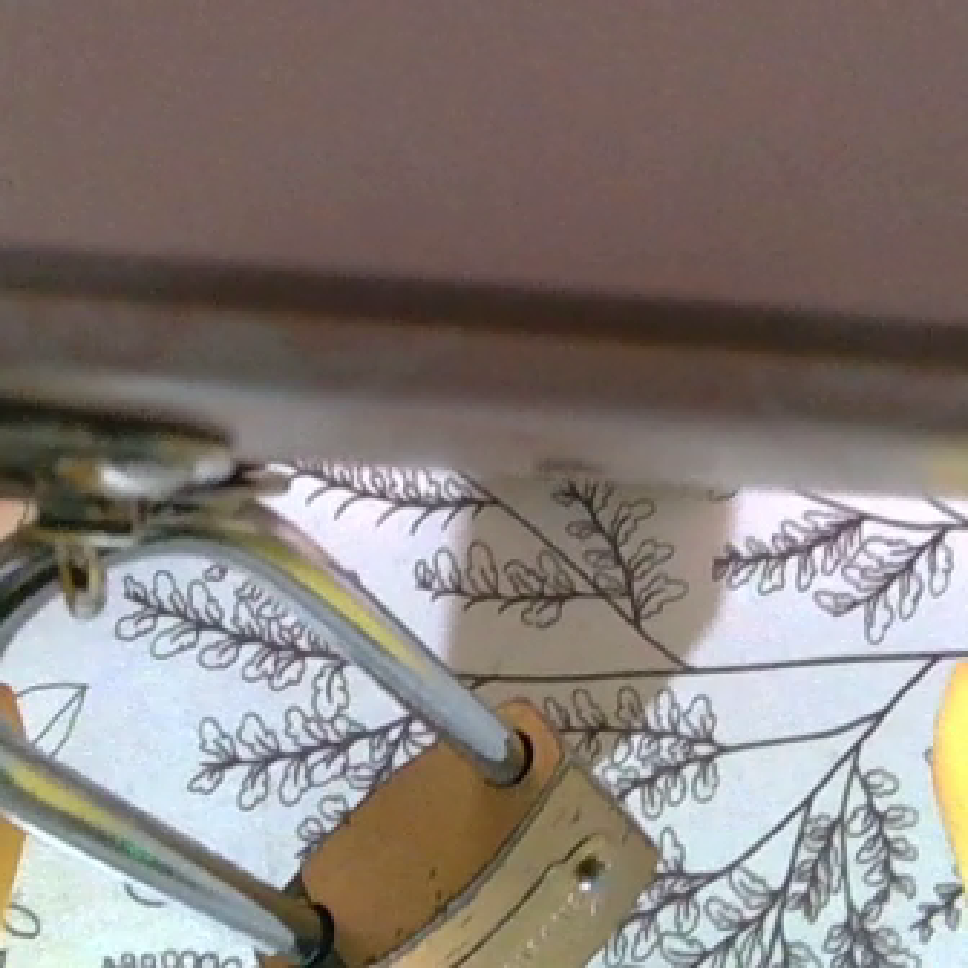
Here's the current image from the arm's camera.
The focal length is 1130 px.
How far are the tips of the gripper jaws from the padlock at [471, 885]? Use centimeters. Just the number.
1.2
